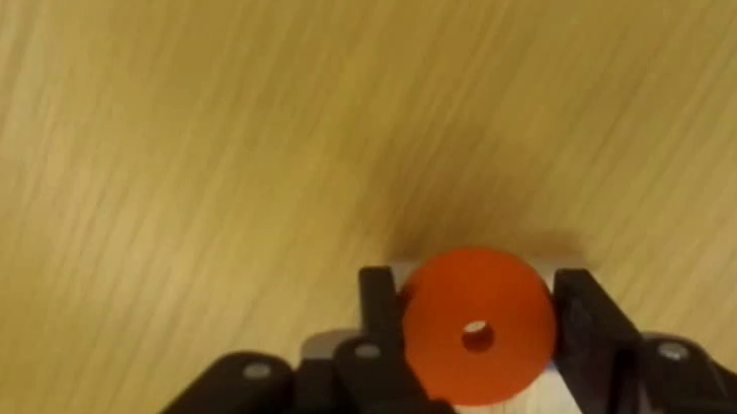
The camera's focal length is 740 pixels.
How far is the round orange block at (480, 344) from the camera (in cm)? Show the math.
True size ≈ 3.6 cm
Endpoints: (471, 247), (487, 404)
Size in pixels = √((487 − 471)² + (404 − 247)²) = 158 px
Distance = focal length × true size ÷ size in pixels = 740 × 3.6 ÷ 158 = 16.9 cm
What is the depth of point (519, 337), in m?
0.161
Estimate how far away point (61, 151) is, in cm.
18.0
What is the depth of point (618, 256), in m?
0.194
